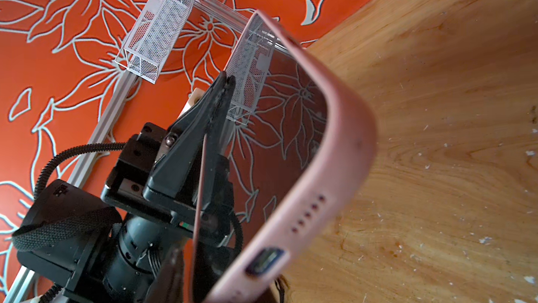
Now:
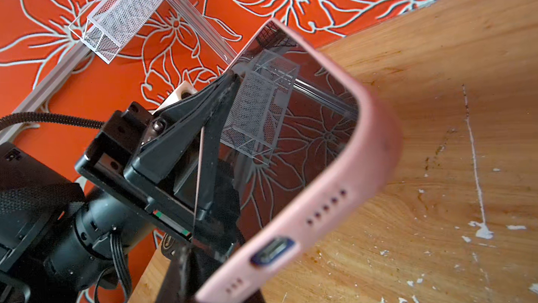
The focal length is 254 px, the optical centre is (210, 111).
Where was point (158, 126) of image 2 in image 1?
[169, 141]
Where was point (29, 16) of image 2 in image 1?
[83, 61]
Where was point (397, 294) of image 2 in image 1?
[511, 295]
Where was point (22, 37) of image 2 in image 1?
[81, 80]
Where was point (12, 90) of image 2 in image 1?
[83, 127]
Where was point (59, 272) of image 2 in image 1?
[115, 289]
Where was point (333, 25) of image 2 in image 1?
out of view
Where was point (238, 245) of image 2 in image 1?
moved
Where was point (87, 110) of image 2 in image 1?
hidden
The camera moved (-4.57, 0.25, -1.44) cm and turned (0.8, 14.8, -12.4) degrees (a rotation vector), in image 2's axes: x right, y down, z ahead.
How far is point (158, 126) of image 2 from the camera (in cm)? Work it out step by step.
In image 1: (169, 141)
Lens distortion: small
Without the rotation = (169, 141) rotated by (-0.8, -14.8, 12.4) degrees = (91, 129)
Disparity in x = 91 - 158 = -67 px
Pixels from centre = 91 - 210 = -119 px
Depth = (focal length · move right - pixels from centre · move ahead) / disparity = (254 · (-4.57) - (-119) · (-1.44)) / (-67) = (-1160.78 - 171.36) / (-67) = -1332.14 / (-67) = 19.9 cm
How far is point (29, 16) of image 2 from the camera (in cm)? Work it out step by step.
In image 1: (83, 61)
Lens distortion: small, but non-square pixels can throw off triangulation
Depth ≈ 60.5 cm
